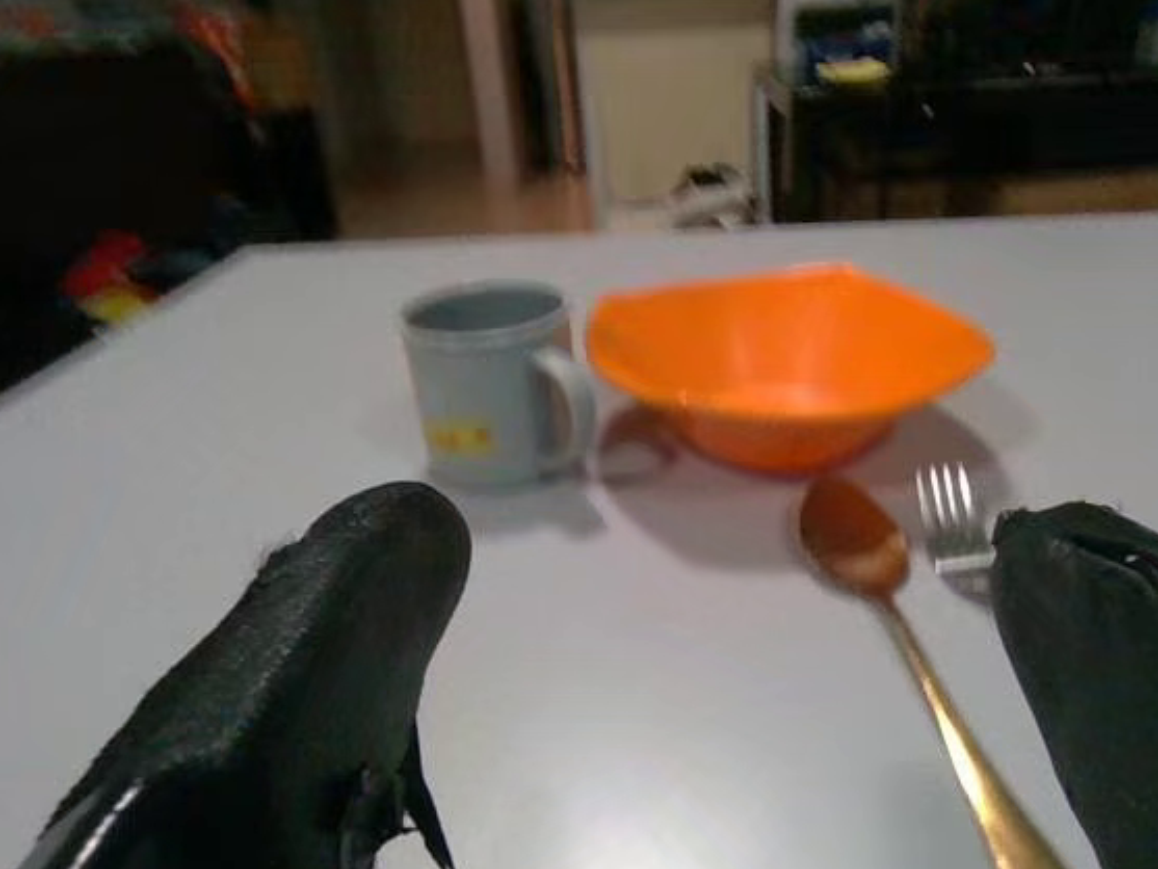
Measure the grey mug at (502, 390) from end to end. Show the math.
Physical size ~ 10.2 cm
Opposite edges: (480, 283), (522, 480)
Size in pixels = sqrt((522 - 480)**2 + (480 - 283)**2) = 201 px
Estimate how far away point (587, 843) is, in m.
0.234
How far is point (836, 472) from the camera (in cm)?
39.9
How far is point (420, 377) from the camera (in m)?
0.380
